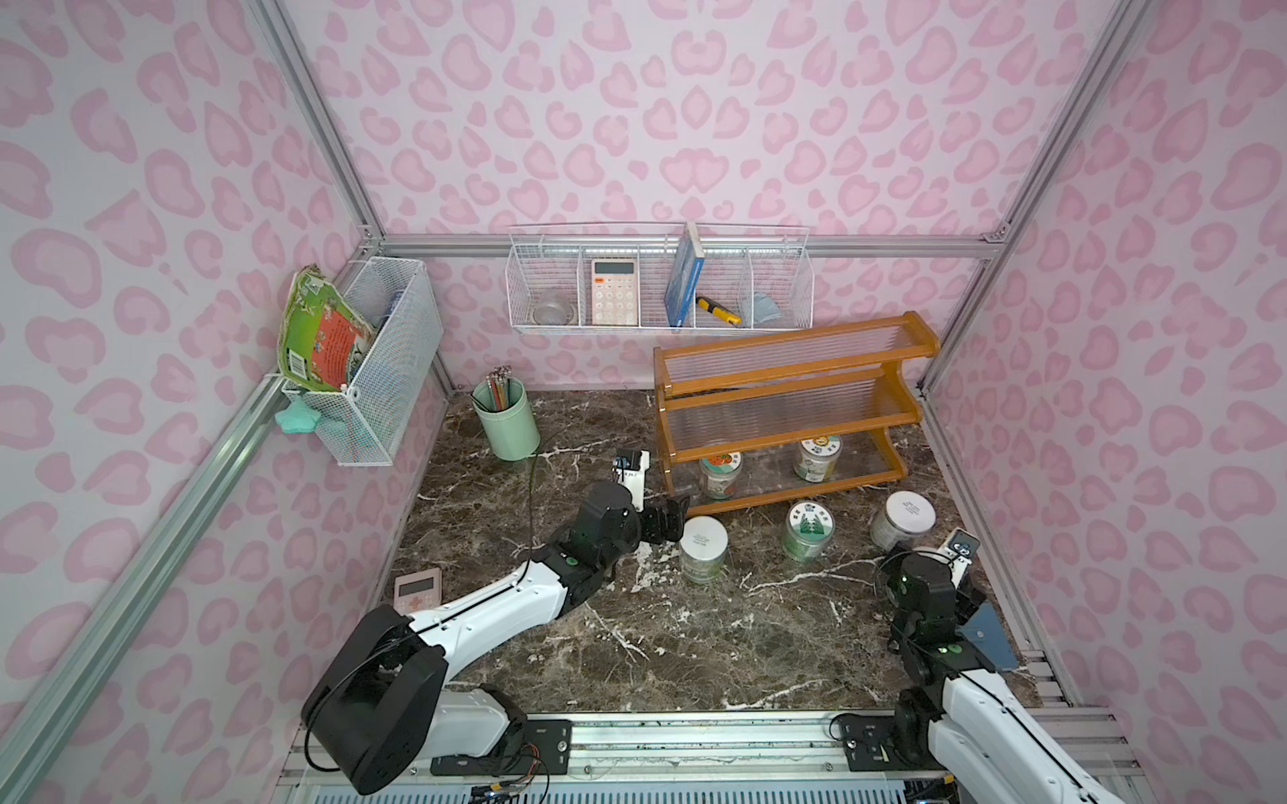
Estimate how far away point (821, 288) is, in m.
1.071
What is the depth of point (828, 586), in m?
0.911
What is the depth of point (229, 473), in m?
0.621
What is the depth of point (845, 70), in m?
0.779
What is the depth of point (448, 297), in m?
1.080
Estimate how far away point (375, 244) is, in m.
0.933
